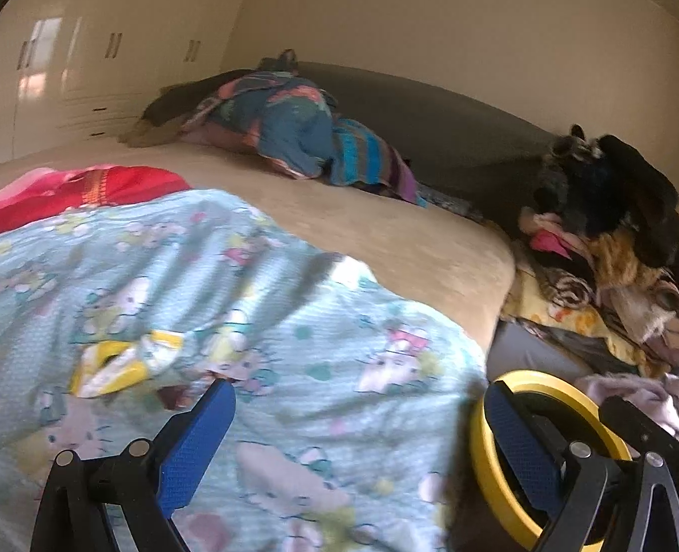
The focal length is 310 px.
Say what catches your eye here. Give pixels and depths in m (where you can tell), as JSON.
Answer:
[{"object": "tan bed", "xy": [363, 224], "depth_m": 0.773}, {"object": "red cloth", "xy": [72, 194]}]

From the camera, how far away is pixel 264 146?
913mm

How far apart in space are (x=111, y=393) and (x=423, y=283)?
0.51 metres

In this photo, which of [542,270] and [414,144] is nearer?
[542,270]

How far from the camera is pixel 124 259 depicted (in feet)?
1.15

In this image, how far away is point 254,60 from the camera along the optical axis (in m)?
2.17

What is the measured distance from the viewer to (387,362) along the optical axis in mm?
317

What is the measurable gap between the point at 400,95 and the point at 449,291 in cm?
145.2

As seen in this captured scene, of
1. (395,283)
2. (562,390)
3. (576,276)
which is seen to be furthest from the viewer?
(576,276)

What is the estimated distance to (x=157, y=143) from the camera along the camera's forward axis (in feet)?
3.90

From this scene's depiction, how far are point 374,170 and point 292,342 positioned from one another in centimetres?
92.0

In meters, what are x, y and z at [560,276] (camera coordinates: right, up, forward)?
(0.723, 0.013, 0.823)

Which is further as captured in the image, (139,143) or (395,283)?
(139,143)

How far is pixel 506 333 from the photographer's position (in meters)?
0.91

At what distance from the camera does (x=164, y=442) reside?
66 millimetres

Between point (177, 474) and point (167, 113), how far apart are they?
1585 mm

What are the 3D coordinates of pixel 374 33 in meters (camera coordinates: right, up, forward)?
(0.202, 1.679, 1.629)

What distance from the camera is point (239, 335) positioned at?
30.6 cm
